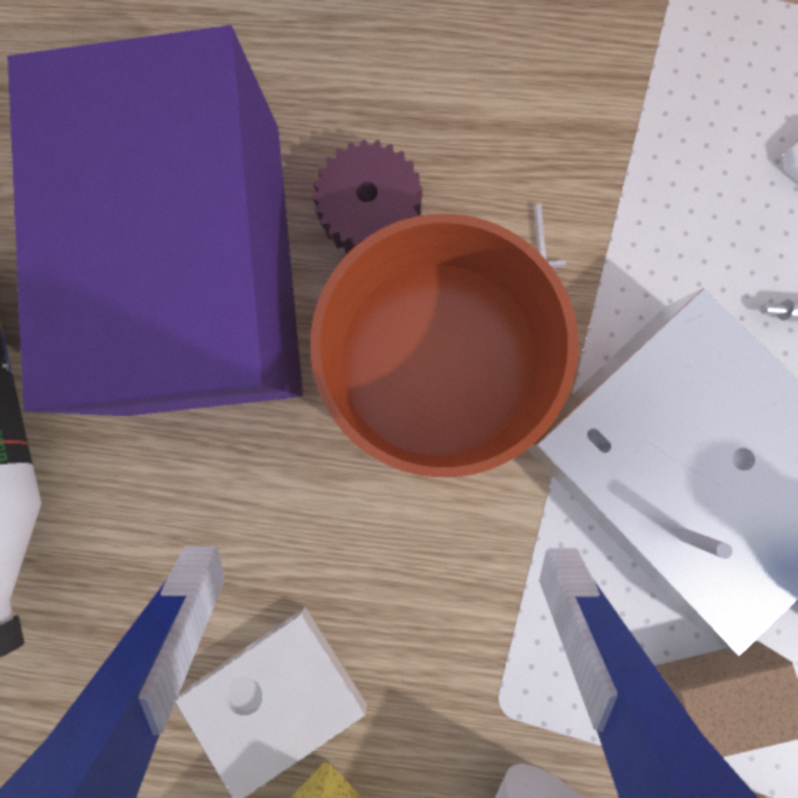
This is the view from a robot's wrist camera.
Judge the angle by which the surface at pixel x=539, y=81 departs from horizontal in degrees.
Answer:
0°
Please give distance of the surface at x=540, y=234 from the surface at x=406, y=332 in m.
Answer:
0.087 m
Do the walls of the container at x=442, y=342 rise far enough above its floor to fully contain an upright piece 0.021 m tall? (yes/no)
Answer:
Yes
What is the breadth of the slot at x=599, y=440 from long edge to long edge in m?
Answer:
0.006 m
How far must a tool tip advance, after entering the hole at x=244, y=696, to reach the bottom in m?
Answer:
0.004 m
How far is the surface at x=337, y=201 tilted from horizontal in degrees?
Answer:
0°
